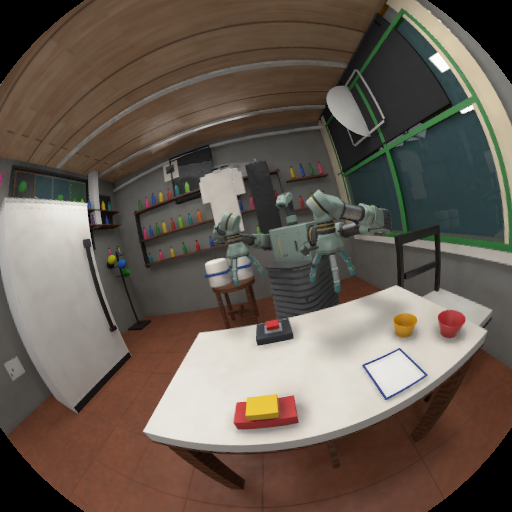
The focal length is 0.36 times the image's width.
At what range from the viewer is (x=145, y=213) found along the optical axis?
10.005 feet

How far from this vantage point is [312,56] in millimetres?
1102

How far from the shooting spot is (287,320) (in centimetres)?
75.7

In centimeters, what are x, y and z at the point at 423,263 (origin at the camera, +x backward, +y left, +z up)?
(-132.4, -167.8, -7.5)

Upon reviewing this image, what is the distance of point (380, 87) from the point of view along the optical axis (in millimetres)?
981

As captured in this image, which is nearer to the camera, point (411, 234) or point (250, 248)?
point (411, 234)

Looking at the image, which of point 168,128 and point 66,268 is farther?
point 168,128

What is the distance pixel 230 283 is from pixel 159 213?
2.045m

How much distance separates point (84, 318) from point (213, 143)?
3.279 meters

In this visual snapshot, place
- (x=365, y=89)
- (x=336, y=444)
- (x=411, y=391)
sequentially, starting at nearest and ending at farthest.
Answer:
(x=411, y=391)
(x=336, y=444)
(x=365, y=89)

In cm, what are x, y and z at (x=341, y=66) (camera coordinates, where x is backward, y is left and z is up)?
(-118.0, -100.2, 222.2)

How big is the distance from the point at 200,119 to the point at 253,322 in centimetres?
299.4

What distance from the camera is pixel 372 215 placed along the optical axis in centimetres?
51.0

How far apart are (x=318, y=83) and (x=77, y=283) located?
378.9 centimetres

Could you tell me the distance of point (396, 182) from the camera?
1433 mm

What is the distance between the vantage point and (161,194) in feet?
9.457

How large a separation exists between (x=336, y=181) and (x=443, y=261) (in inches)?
90.70

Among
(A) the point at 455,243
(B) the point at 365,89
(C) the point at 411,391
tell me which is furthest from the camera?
(B) the point at 365,89

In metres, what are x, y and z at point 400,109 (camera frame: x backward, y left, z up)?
(-0.926, -1.305, 1.323)

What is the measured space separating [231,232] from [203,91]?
208.3cm

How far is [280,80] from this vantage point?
5.071 feet

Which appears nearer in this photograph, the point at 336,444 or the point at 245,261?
the point at 336,444

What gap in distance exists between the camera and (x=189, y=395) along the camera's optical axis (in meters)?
0.432
